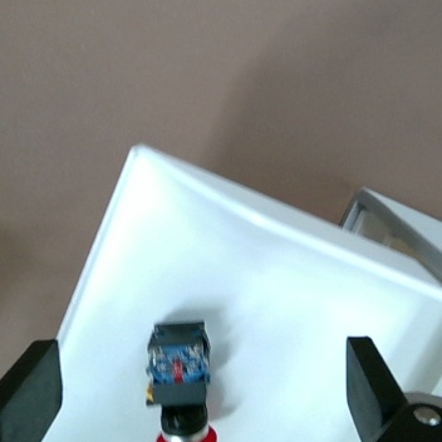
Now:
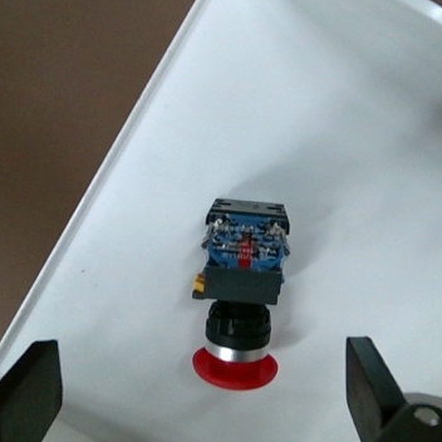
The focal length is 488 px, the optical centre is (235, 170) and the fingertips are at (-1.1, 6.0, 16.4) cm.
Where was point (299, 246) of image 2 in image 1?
[219, 349]
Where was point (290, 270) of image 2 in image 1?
[216, 365]
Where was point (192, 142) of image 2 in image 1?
[128, 290]
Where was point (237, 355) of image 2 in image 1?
[186, 440]
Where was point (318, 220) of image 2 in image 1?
[230, 328]
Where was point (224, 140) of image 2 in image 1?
[151, 284]
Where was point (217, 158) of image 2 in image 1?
[149, 298]
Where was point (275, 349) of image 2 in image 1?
[216, 420]
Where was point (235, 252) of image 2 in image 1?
[170, 371]
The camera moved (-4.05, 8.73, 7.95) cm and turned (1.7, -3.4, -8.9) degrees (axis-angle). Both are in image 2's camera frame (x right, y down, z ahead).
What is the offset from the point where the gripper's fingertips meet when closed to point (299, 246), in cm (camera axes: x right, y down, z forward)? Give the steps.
In image 1: (219, 349)
Lens distortion: small
With the camera's turn undone = (219, 349) rotated by (-1.7, 3.4, 8.9) degrees = (219, 363)
Shift in y = 363 - 246 = 117 px
Pixels from centre = 363 - 170 = 193 px
Depth = (focal length * move down - pixels from centre * move ahead) / shift = (488 * 8.73 - 193 * 7.95) / 117 = (4260.24 - 1534.35) / 117 = 2725.89 / 117 = 23.3 cm
Right of the camera = (x - centre x) * depth / focal length = (299 - 235) * 23.3 / 488 = 3.1 cm
Down from the camera = (y - centre y) * depth / focal length = (246 - 170) * 23.3 / 488 = 3.6 cm
From the fingertips = (right, down, depth) - fingertips = (3.1, 3.6, 23.3) - (-1.1, 6.0, 16.4) = (4.2, -2.4, 6.9) cm
Between the fingers? no
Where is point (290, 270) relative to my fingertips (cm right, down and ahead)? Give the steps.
In image 1: (216, 365)
Lens distortion: small
With the camera's turn undone = (216, 365) rotated by (-1.7, 3.4, 8.9) degrees = (213, 378)
Shift in y = 378 - 270 = 108 px
Pixels from centre = 378 - 170 = 208 px
Depth = (focal length * move down - pixels from centre * move ahead) / shift = (488 * 8.73 - 208 * 7.95) / 108 = (4260.24 - 1653.6) / 108 = 2606.64 / 108 = 24.1 cm
Right of the camera = (x - centre x) * depth / focal length = (290 - 235) * 24.1 / 488 = 2.7 cm
Down from the camera = (y - centre y) * depth / focal length = (270 - 170) * 24.1 / 488 = 4.9 cm
From the fingertips = (right, down, depth) - fingertips = (2.7, 4.9, 24.1) - (-1.1, 6.0, 16.4) = (3.8, -1.1, 7.7) cm
Between the fingers? no
